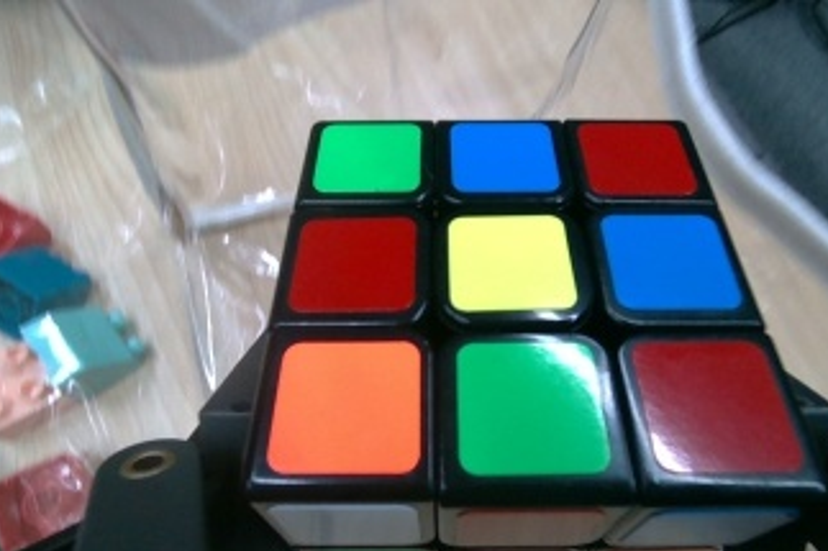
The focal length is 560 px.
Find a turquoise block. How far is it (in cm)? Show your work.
Position in the image: (80, 339)
Opposite edges: (47, 367), (124, 321)
Size in pixels = sqrt((124 - 47)^2 + (367 - 321)^2) = 90 px
Physical size ≈ 3.8 cm
Distance from the camera = focal length * physical size / size in pixels = 560 * 3.8 / 90 = 23.6 cm
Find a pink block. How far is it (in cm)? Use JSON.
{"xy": [3, 388], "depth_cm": 23.6}
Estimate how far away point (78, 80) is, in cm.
31.4
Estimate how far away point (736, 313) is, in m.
0.067
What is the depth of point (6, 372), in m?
0.238
